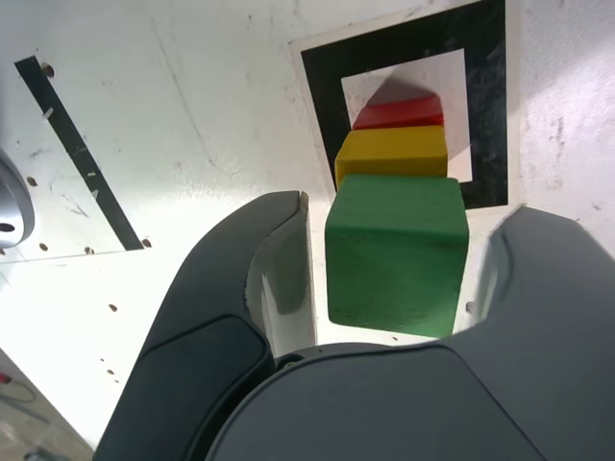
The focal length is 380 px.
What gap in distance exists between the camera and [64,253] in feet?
1.10

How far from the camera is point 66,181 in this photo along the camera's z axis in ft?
0.95

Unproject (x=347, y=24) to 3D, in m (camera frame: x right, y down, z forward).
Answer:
(0.021, -0.103, 0.186)

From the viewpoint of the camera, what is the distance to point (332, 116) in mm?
212

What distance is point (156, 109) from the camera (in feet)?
0.78

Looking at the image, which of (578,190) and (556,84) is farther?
(578,190)

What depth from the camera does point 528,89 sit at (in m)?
0.18

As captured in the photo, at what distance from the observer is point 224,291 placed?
0.261 feet

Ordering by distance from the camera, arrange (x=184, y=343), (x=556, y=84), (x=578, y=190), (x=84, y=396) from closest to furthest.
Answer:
1. (x=184, y=343)
2. (x=556, y=84)
3. (x=578, y=190)
4. (x=84, y=396)

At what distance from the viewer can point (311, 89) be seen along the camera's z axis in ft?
0.68

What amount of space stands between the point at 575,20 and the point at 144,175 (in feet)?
0.85

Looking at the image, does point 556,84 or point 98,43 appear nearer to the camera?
point 556,84

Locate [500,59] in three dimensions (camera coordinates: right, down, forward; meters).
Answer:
(0.093, -0.082, 0.177)

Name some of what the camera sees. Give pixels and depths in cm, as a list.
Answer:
- green cube (396, 254): 10.5 cm

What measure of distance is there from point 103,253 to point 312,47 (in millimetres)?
248

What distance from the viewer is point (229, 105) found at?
0.22 m

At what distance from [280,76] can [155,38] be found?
0.08m
